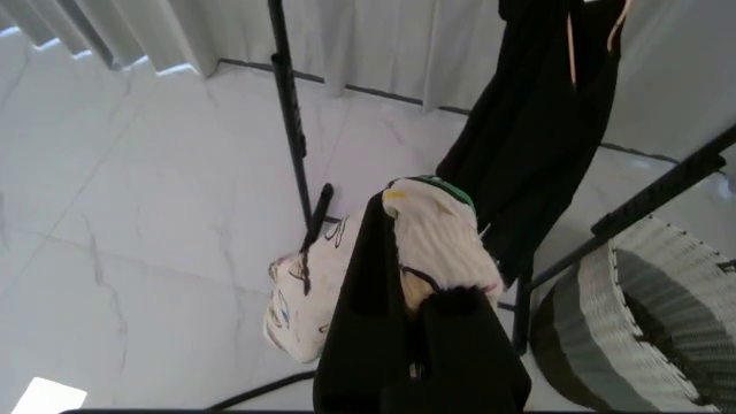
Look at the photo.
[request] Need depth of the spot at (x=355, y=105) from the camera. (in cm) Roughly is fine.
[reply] 156 centimetres
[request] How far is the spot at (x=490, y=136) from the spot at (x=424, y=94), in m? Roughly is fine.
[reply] 0.91 metres
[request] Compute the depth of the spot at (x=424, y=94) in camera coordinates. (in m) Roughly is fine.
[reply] 1.50 metres
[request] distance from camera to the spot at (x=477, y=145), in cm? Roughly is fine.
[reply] 69 centimetres
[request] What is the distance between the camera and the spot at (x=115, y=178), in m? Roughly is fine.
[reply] 1.34 metres
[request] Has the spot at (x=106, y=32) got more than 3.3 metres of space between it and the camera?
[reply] no
